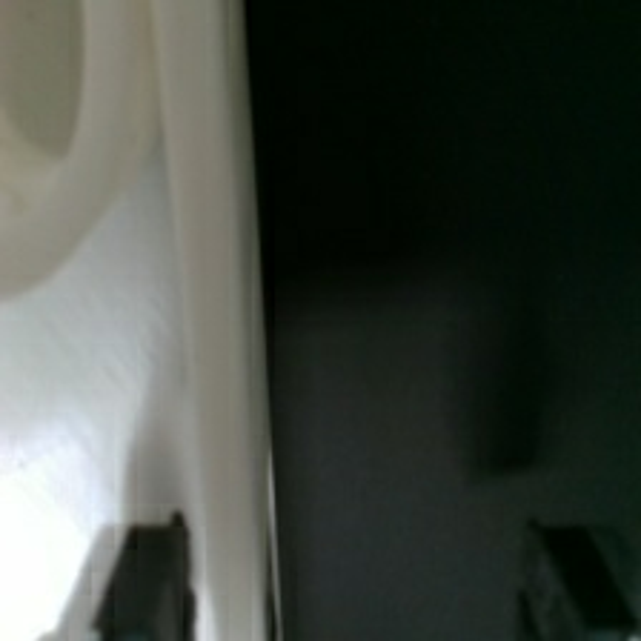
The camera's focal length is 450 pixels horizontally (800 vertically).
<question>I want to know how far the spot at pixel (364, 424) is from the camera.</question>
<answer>Roughly 0.100 meters.</answer>
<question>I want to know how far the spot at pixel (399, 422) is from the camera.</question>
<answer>Roughly 0.101 meters.</answer>
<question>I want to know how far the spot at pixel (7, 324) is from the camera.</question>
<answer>Roughly 0.093 meters.</answer>
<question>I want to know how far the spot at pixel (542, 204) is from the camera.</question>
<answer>Roughly 0.093 meters.</answer>
